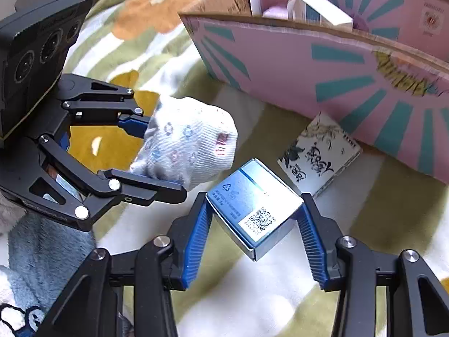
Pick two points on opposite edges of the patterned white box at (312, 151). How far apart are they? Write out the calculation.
Physical span ≈ 4.7 cm
Edge pixels: (297, 137), (337, 175)
Apparent span = sqrt((337 - 297)^2 + (175 - 137)^2) = 55 px
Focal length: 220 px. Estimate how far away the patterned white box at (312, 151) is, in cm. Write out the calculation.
Depth = focal length * physical span / apparent span = 220 * 4.7 / 55 = 18.8 cm
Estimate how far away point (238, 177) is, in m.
0.12
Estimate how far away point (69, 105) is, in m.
0.12
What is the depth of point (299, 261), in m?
0.16
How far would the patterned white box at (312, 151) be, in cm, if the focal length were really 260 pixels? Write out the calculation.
Depth = focal length * physical span / apparent span = 260 * 4.7 / 55 = 22.2 cm
